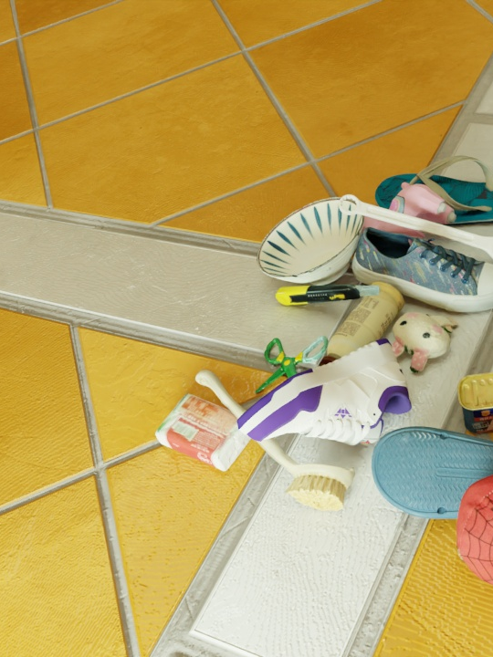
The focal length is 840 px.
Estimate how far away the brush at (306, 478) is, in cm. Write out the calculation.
Edges: (195, 379), (348, 487)
Physical span across the view ≈ 23.5 cm
Span in the image = √((348 − 195)² + (487 − 379)²) = 187 px
Depth = focal length × physical span / span in the image = 840 × 23.5 / 187 = 105.6 cm
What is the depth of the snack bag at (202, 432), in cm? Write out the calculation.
Edges: (168, 415), (244, 448)
Physical span across the view ≈ 11.0 cm
Span in the image = √((244 − 168)² + (448 − 415)²) = 83 px
Depth = focal length × physical span / span in the image = 840 × 11.0 / 83 = 111.3 cm
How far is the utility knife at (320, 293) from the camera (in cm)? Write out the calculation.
Edges: (275, 296), (379, 292)
Physical span across the view ≈ 14.9 cm
Span in the image = √((379 − 275)² + (296 − 292)²) = 104 px
Depth = focal length × physical span / span in the image = 840 × 14.9 / 104 = 120.3 cm
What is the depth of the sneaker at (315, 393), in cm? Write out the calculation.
Edges: (240, 431), (400, 365)
Physical span across the view ≈ 21.2 cm
Span in the image = √((400 − 240)² + (431 − 365)²) = 173 px
Depth = focal length × physical span / span in the image = 840 × 21.2 / 173 = 102.9 cm
